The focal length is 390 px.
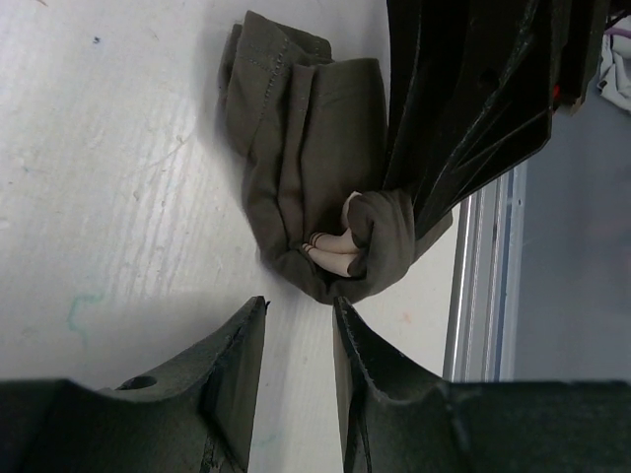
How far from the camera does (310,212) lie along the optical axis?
17.9 cm

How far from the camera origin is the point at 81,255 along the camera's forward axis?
0.433 ft

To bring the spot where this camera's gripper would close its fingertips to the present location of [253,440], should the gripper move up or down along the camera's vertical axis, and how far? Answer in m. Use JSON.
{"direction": "down", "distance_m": 0.066}

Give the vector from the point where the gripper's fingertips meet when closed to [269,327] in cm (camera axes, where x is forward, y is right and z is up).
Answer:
(3.1, -1.6, -1.7)

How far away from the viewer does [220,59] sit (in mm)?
170

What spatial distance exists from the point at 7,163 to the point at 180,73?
0.234ft

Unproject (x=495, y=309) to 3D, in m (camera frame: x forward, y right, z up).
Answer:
(0.310, 0.141, -0.057)

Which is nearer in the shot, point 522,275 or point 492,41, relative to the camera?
point 492,41

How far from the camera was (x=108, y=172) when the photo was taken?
5.48 inches

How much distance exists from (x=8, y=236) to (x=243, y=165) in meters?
0.090

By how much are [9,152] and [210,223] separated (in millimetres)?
70

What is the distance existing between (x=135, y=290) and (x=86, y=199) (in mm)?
37

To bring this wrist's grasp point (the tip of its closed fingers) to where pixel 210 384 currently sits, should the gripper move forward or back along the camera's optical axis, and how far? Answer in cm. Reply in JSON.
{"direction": "back", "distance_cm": 7.7}

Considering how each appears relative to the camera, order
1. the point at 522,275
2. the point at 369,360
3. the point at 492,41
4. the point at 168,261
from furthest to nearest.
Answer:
1. the point at 522,275
2. the point at 168,261
3. the point at 492,41
4. the point at 369,360

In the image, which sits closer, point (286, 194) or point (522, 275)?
point (286, 194)

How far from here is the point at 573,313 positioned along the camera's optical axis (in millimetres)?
417

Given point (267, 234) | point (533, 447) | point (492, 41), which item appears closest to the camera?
point (533, 447)

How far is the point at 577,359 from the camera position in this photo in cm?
41.7

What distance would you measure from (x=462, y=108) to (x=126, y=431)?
0.150 meters

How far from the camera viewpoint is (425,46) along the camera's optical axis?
0.158m

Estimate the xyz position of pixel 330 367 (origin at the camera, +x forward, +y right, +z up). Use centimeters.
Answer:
(20.2, 0.5, -6.7)

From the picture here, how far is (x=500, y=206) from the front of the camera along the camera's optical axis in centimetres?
32.6

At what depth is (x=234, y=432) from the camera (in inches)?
3.35

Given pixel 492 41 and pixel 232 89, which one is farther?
pixel 232 89

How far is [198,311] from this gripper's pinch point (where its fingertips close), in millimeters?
44

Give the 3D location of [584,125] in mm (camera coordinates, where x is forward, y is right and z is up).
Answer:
(474, 327, 142)

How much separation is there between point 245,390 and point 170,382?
0.104ft
